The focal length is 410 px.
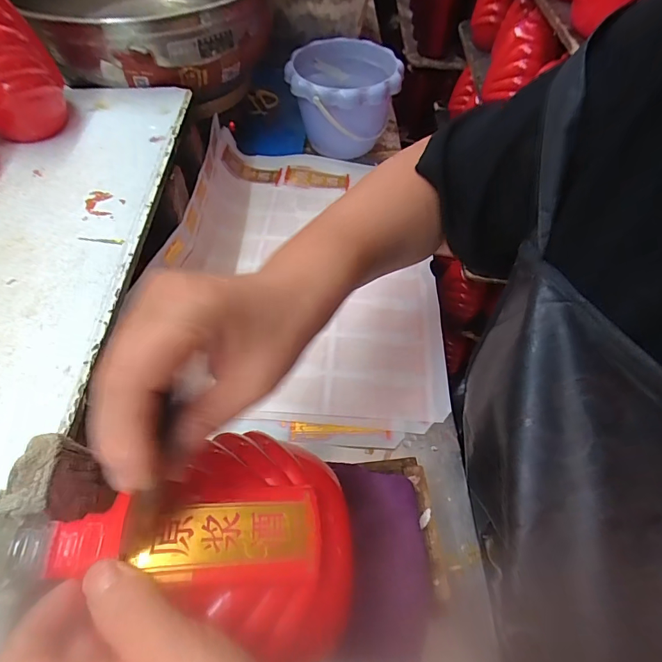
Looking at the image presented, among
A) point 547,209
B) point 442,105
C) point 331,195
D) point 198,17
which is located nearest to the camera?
point 547,209

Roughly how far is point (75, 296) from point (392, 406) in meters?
0.29

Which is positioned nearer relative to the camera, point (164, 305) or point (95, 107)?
point (164, 305)

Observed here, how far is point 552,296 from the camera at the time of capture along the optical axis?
22.5cm

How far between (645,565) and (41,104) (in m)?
0.57

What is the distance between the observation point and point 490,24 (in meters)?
0.82

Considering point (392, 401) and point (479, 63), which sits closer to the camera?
point (392, 401)

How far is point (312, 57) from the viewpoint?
621 millimetres

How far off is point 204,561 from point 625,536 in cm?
19.8

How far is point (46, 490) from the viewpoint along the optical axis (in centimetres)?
20.7

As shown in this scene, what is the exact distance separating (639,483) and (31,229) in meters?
0.46

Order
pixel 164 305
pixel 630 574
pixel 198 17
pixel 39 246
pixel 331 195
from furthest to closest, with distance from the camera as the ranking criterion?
pixel 331 195
pixel 198 17
pixel 39 246
pixel 630 574
pixel 164 305

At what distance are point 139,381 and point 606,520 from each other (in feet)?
0.73

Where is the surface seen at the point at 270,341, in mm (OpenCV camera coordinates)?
(-29, 5, 194)

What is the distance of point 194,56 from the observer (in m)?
0.46

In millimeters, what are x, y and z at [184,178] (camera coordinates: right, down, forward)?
(-155, -161, 432)

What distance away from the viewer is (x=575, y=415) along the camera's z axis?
0.22 metres

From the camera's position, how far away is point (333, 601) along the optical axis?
8.44 inches

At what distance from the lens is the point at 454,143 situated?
308 mm

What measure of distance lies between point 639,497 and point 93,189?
0.45 m

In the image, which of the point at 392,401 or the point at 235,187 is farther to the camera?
the point at 235,187

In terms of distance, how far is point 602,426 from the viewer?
0.21m

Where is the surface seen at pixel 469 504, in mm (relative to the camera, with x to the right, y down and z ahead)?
(118, 148, 349)
